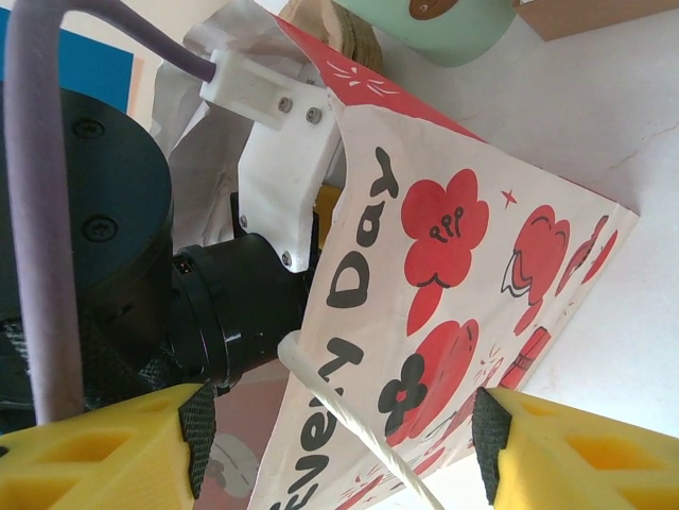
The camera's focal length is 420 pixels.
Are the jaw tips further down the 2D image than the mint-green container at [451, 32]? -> yes
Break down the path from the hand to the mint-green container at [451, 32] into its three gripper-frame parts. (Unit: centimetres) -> right 8, up 8, forward 29
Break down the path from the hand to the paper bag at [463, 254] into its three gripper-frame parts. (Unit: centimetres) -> right 4, up 1, forward 6
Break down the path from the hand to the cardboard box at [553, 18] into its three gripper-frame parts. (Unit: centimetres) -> right 14, up 9, forward 26
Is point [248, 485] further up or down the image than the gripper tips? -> down
